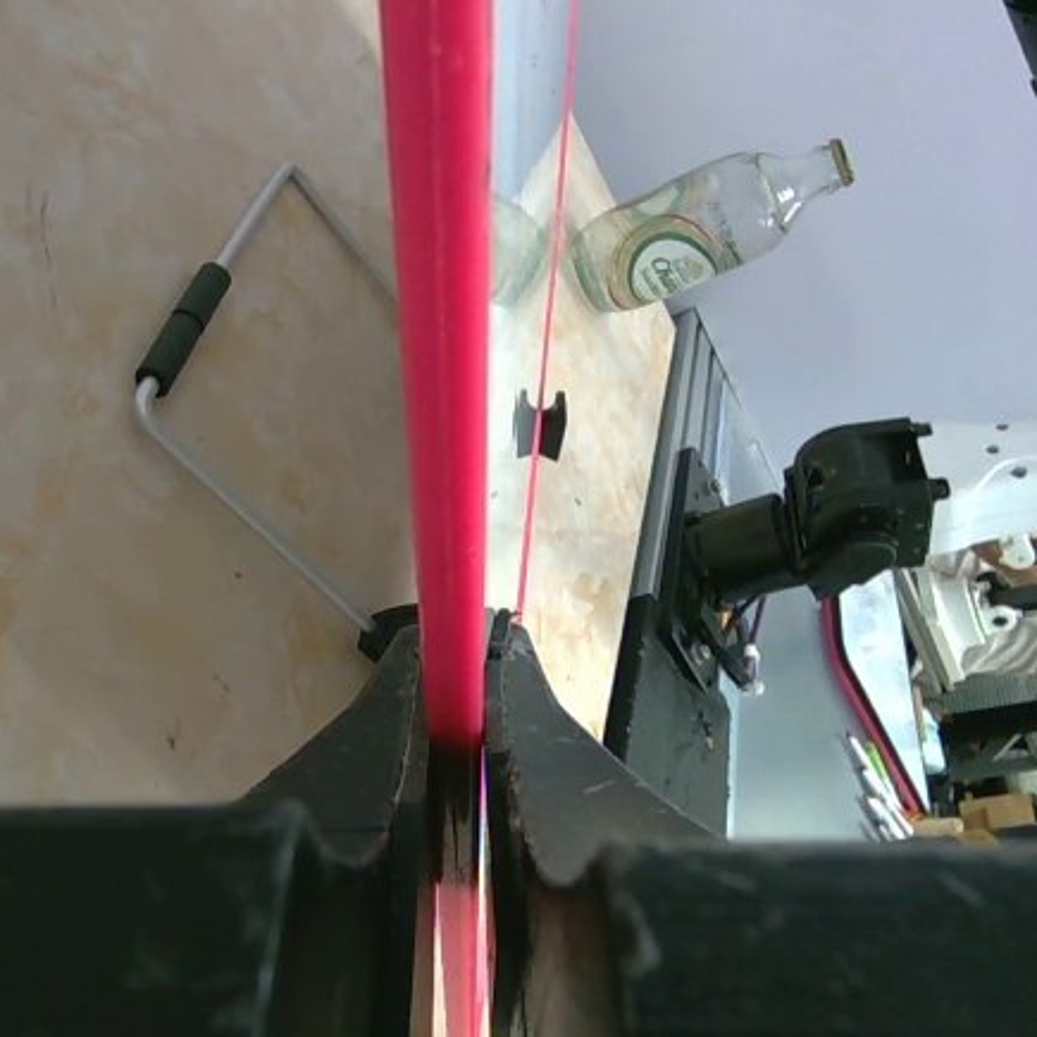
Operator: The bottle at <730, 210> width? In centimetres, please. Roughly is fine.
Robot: 6cm
